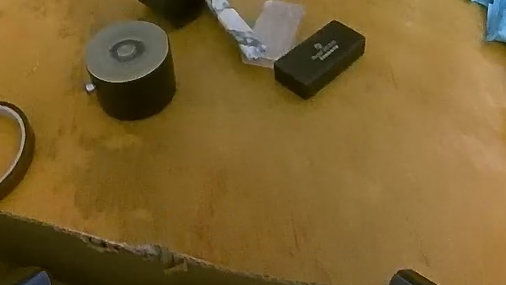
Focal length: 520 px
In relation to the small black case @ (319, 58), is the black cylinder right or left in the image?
left

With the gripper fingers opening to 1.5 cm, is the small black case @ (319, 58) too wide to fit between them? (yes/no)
yes

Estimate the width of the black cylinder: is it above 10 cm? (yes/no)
no

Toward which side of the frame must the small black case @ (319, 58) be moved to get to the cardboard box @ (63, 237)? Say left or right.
left

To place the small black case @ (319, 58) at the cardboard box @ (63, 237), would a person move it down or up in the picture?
down

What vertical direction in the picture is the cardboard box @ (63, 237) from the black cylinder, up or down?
down

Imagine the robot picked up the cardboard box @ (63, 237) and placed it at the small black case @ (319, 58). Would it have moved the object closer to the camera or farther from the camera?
farther

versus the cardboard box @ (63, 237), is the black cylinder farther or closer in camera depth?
farther

